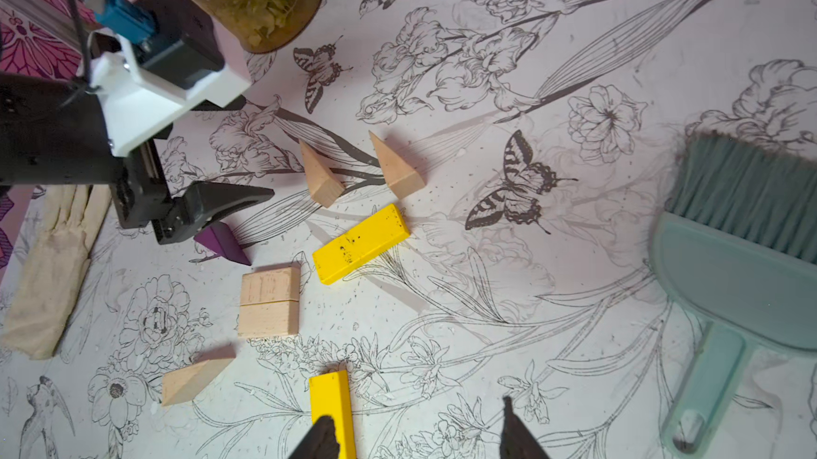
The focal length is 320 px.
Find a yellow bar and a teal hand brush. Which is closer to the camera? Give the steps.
Yellow bar: at (381, 231), depth ≈ 28.0 cm
Teal hand brush: at (763, 250), depth ≈ 19.7 cm
Comparison: 19.7 < 28.0
Closer to the camera: teal hand brush
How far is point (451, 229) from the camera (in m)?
0.276
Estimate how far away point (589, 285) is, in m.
0.233
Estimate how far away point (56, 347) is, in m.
0.410
